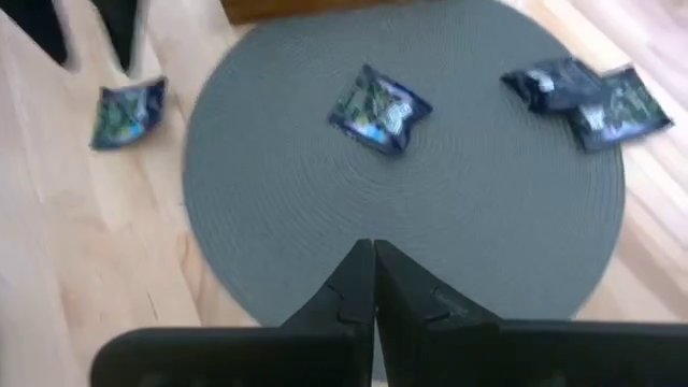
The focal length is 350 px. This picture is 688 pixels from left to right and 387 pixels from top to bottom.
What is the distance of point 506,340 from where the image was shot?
3.7 centimetres

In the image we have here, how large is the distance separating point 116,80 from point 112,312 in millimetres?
221

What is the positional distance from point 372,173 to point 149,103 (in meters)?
0.209

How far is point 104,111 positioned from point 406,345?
363 mm

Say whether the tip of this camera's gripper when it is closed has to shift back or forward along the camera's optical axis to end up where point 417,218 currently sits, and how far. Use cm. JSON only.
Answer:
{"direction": "forward", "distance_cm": 16.9}

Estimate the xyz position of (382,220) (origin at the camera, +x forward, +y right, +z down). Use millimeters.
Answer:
(278, 33, 20)

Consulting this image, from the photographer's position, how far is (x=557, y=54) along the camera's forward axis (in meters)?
0.325

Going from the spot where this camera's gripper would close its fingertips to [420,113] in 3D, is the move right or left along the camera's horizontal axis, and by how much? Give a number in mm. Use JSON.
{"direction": "right", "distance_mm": 58}

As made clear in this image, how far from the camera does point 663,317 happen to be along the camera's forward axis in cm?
24.7

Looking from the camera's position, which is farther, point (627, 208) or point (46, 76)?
point (46, 76)

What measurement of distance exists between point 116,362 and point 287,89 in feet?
1.028

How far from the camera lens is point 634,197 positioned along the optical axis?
0.911ft

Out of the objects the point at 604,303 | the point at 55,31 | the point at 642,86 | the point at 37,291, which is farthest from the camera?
the point at 642,86

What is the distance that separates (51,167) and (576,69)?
1.570 ft

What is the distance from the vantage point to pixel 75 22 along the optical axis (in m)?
0.368

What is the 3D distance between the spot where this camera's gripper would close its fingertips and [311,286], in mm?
166

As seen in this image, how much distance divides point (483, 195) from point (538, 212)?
4.4cm

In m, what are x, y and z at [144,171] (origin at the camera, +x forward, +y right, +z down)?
(0.304, -0.173, -0.021)

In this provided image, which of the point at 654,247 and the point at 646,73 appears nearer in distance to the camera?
the point at 654,247

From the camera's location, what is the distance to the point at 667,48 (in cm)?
32.4

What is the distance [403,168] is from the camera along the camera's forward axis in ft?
0.960

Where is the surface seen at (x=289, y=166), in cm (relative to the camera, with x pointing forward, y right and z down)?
(29.8, -4.4, -2.5)

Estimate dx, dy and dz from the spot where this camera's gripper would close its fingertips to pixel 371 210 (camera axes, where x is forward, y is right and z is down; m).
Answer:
(0.173, 0.014, -0.007)

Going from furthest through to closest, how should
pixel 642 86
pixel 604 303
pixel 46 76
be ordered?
1. pixel 46 76
2. pixel 642 86
3. pixel 604 303

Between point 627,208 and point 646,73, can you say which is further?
point 646,73

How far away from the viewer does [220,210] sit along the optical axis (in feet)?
0.944

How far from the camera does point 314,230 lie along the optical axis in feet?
0.912
